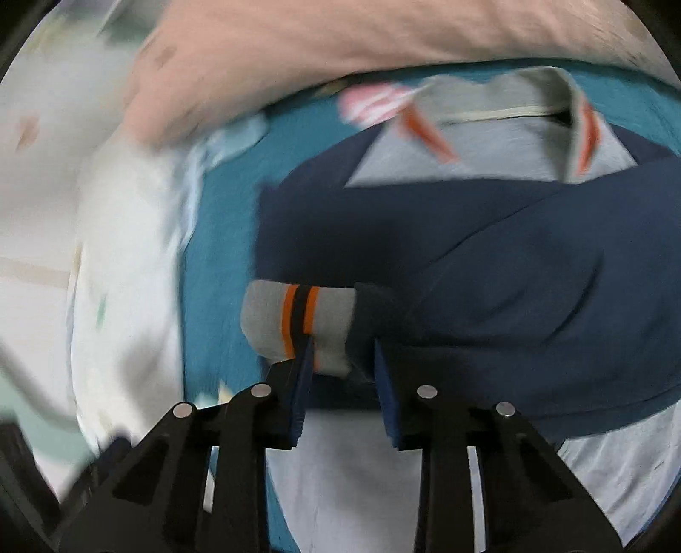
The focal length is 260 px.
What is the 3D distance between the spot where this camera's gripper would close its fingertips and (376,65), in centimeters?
27.5

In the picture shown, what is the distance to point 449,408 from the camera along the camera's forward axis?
0.07 metres

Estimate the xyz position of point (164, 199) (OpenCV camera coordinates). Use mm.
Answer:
(-268, -124, 326)

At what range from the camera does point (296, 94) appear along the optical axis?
295mm

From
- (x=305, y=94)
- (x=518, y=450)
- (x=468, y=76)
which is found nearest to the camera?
(x=518, y=450)

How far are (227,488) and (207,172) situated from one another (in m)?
0.41

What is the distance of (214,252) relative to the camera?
31.3cm

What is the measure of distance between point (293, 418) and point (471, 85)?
297 mm

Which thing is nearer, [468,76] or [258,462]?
[258,462]

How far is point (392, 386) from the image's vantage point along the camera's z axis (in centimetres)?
8.3

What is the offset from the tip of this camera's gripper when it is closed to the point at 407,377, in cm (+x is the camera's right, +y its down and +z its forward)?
(2.5, -0.1, -4.2)

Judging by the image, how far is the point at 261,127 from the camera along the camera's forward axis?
31.7 cm

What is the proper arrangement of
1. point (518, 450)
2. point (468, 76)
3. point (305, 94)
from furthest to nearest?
point (305, 94) → point (468, 76) → point (518, 450)

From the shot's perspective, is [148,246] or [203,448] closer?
[203,448]

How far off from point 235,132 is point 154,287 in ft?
0.86

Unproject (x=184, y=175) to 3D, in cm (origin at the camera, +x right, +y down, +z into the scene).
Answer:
(-23.5, -16.1, 33.0)

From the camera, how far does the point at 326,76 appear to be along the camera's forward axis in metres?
0.23

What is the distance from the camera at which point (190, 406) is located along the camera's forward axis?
0.230 ft

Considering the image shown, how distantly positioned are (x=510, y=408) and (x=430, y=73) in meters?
0.30

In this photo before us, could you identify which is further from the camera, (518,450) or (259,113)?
(259,113)

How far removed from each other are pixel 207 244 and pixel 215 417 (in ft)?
0.98

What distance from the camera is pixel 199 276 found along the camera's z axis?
317 mm

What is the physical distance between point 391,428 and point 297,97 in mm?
380

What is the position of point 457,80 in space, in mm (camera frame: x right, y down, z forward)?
(123, -202, 183)

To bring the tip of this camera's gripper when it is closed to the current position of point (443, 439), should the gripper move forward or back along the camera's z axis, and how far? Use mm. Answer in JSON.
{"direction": "back", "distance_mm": 73}

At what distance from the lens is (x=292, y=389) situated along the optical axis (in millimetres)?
83

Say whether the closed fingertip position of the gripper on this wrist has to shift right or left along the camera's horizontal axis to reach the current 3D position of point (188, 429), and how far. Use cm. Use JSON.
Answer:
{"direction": "left", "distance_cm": 4.6}
